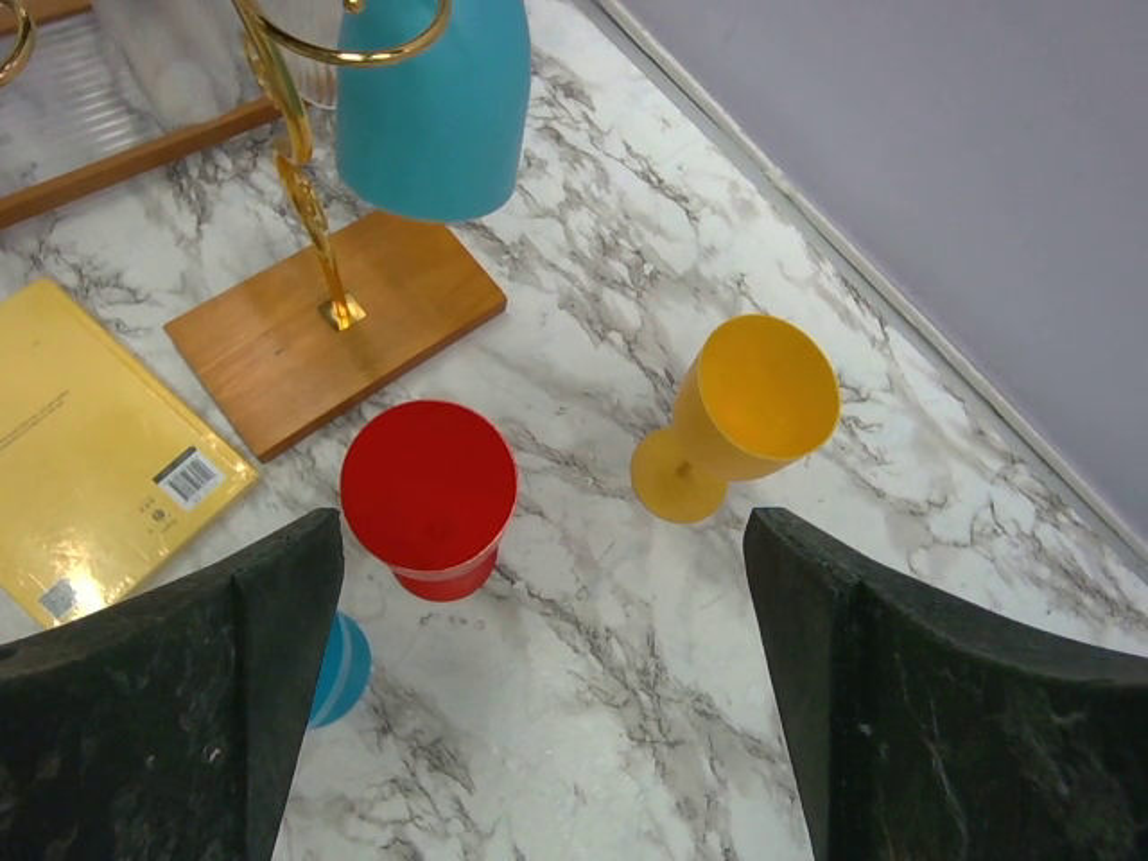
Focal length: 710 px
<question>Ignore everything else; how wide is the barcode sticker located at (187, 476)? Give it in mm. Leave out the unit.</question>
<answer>34</answer>
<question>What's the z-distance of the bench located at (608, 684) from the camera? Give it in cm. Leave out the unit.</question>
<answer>47.1</answer>
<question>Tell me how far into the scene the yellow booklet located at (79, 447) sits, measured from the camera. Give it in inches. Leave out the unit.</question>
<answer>17.8</answer>
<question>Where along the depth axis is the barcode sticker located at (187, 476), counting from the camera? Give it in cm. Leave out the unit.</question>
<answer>45.9</answer>
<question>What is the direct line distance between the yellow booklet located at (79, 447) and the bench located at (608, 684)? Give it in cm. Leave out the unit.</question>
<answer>37.9</answer>
